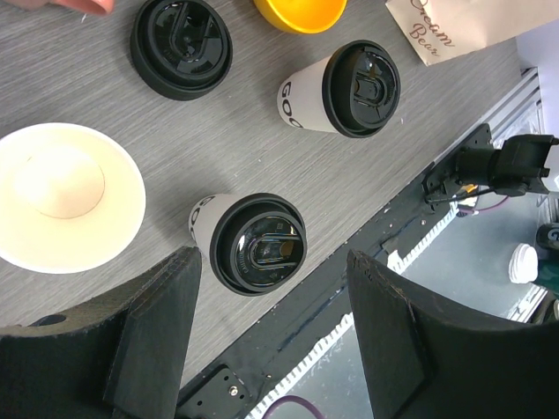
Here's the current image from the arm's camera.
**Question:** Next: depth of pixel 294,407 minus depth of pixel 224,32.
1. 331 mm
2. 181 mm
**Answer:** 2

**Question:** Which is the closer of the two, pixel 547,48 or pixel 158,19?
1. pixel 158,19
2. pixel 547,48
**Answer:** 1

**Question:** How far off is pixel 11,103 from whoever took this picture?
1. 280 mm
2. 491 mm
**Answer:** 1

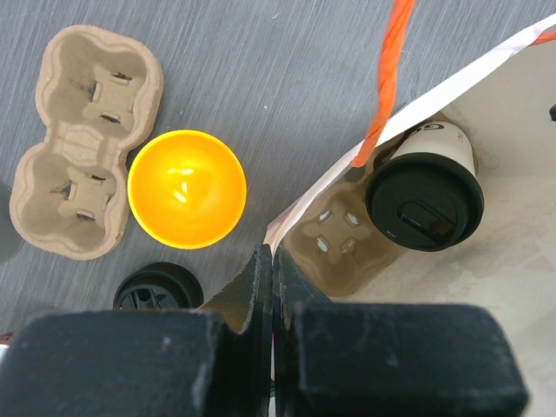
**Question:** How far off is pixel 20,265 from whoever took this picture?
1. 251 mm
2. 576 mm
3. 381 mm
4. 873 mm
**Answer:** 3

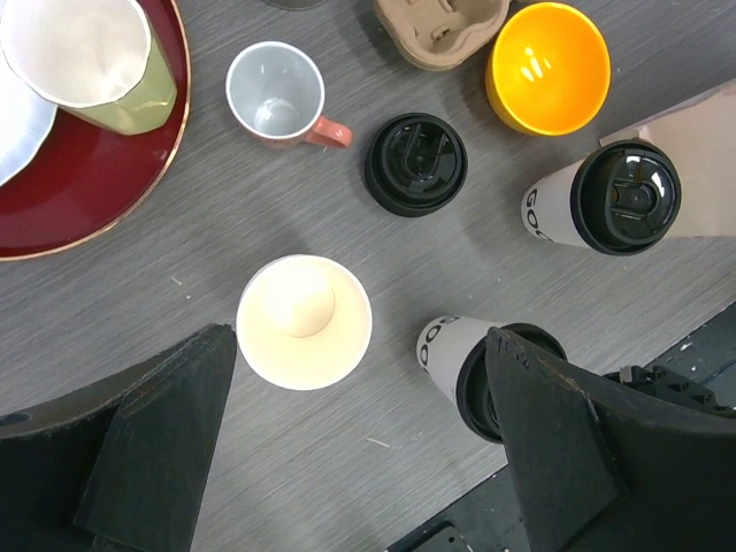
**Question:** How far off is pixel 228,418 from whoever took this picture?
1. 906 mm
2. 416 mm
**Answer:** 2

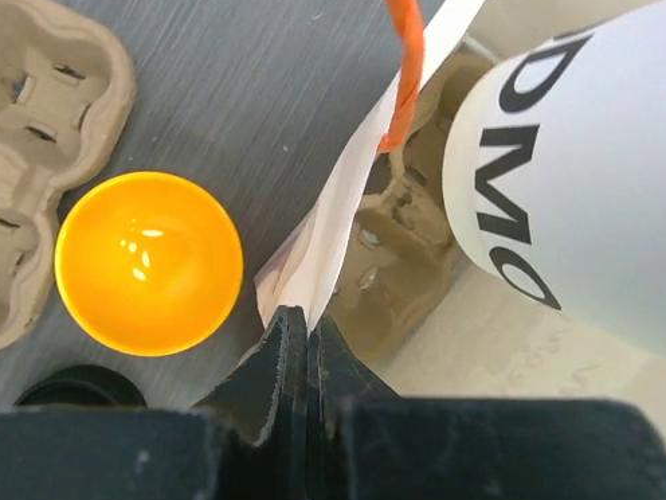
**Question:** How far off is pixel 12,372 from whoever took this picture?
1. 2510 mm
2. 363 mm
3. 1318 mm
4. 692 mm
**Answer:** 2

